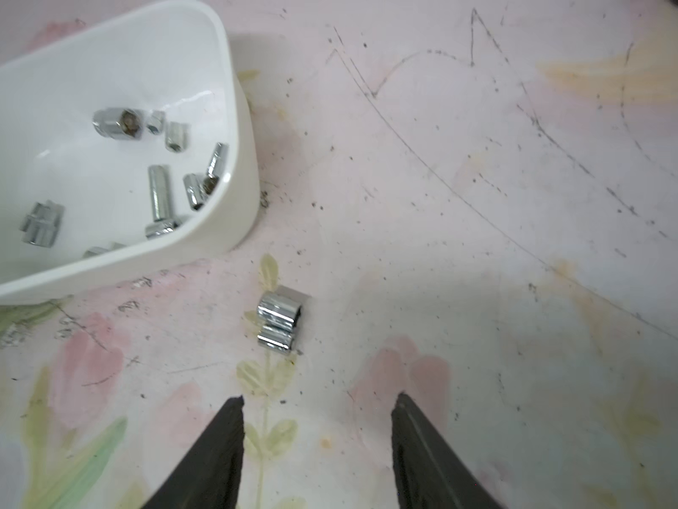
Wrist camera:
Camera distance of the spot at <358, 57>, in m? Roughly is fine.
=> 0.23m
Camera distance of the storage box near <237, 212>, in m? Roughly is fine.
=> 0.16m
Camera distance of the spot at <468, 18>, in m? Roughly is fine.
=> 0.23m
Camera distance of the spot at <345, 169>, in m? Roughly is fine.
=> 0.21m
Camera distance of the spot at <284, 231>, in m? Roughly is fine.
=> 0.20m
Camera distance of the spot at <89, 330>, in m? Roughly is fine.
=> 0.20m
